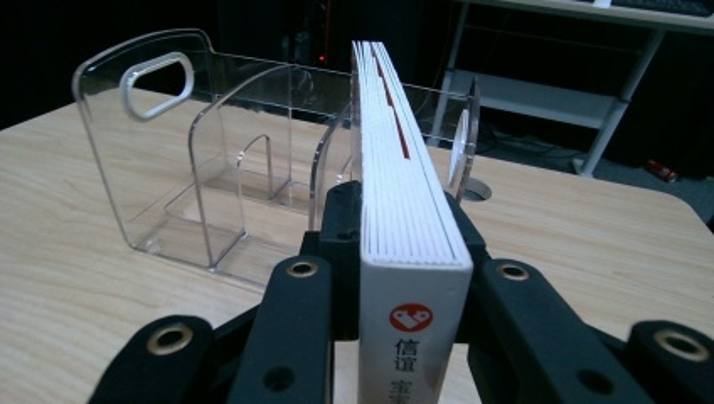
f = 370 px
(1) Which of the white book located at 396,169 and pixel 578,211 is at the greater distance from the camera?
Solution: pixel 578,211
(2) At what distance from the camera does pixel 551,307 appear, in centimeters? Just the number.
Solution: 6.2
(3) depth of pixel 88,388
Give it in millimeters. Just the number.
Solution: 210
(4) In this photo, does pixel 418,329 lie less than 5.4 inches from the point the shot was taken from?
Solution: Yes.
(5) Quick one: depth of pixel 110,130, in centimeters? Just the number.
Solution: 25.1
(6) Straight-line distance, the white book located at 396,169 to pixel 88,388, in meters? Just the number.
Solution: 0.233
